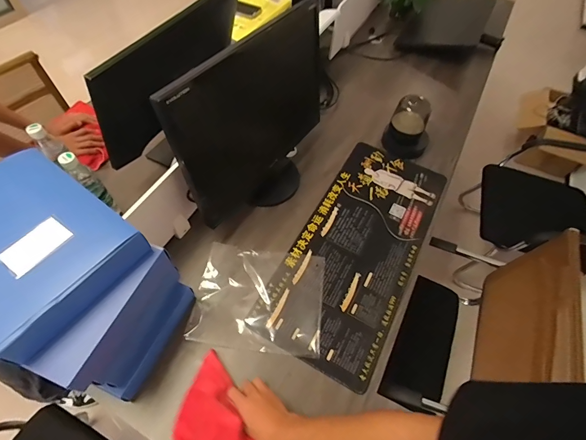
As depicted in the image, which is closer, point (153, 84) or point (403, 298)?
point (403, 298)

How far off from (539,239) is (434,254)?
42.7 centimetres

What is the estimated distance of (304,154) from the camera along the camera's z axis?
1.026 meters

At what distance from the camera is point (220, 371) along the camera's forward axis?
0.663 metres

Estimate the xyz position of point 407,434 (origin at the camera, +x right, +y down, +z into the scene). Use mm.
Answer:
(137, 257, 397)

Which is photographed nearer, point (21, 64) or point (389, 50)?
point (21, 64)

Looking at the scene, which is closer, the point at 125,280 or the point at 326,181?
the point at 125,280

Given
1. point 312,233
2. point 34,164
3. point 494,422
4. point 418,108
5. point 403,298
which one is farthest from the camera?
point 418,108

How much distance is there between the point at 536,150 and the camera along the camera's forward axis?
1.654 metres

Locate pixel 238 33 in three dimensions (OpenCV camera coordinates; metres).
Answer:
(-0.178, -0.605, 1.075)

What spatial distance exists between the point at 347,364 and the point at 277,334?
0.524 ft

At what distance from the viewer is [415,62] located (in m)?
1.570

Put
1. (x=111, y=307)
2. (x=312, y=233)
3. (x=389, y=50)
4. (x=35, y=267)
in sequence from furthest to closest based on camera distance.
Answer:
(x=389, y=50) → (x=312, y=233) → (x=111, y=307) → (x=35, y=267)

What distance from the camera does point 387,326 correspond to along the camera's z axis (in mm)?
743

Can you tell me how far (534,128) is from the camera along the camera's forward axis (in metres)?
1.721

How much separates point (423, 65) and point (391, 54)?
0.798ft

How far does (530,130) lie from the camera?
1.755 metres

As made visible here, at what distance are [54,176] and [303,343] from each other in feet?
1.892

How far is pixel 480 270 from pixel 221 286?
1158mm

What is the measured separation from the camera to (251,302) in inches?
29.79

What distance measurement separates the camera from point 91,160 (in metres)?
0.968

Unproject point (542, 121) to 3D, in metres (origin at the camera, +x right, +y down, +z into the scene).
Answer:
(1.303, -0.513, 1.727)

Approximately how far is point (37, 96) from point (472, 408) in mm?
1444
